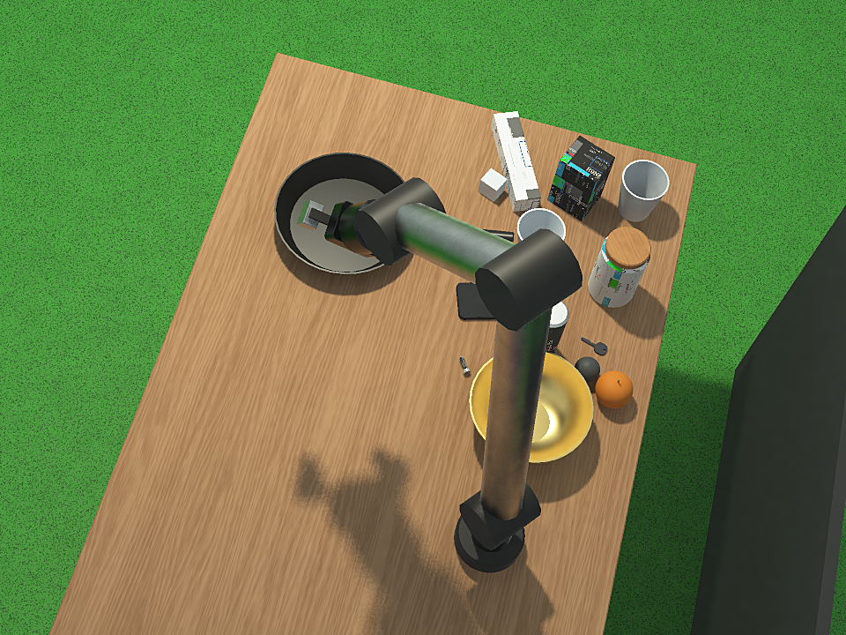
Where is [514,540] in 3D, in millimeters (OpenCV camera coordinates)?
(139, 339, 2134)

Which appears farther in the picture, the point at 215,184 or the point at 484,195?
the point at 215,184

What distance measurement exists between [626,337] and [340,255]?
0.500m

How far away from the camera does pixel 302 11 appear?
11.533ft

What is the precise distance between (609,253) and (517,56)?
137.3 centimetres

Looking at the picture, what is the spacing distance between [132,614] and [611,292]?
919 mm

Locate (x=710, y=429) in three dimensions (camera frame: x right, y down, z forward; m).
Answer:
(0.634, 0.247, 3.084)

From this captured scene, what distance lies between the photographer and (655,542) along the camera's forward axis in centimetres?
295.2

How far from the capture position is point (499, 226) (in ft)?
7.972

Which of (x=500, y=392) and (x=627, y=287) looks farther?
(x=627, y=287)

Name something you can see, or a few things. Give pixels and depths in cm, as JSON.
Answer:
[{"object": "jar", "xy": [619, 266], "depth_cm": 225.7}, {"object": "ball", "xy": [588, 369], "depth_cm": 227.2}]

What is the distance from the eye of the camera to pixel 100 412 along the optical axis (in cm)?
297.6

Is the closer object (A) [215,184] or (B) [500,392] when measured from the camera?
(B) [500,392]

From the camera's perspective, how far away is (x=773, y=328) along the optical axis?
2870 mm

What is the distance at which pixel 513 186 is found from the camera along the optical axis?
2.424 meters

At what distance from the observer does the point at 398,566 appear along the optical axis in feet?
7.004

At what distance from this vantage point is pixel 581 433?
221.0 cm

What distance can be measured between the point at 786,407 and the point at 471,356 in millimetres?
651
